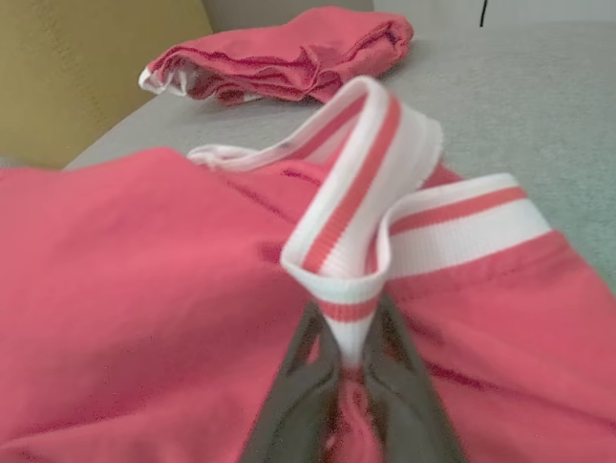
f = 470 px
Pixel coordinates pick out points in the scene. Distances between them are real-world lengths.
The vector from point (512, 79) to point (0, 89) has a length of 56 centimeters.
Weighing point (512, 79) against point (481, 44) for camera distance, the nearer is point (512, 79).
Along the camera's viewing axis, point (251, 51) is 32 centimeters out.
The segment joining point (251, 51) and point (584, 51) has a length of 23 centimeters.
